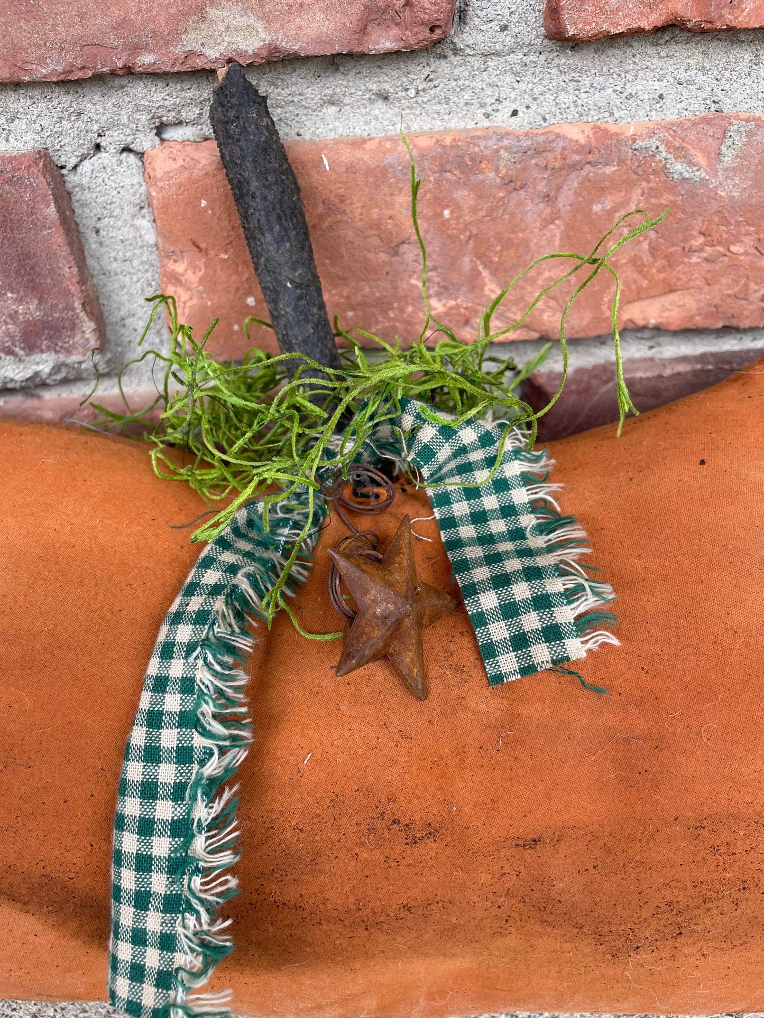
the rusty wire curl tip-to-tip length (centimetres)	4.0
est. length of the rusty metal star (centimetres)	4.3
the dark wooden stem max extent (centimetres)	7.9
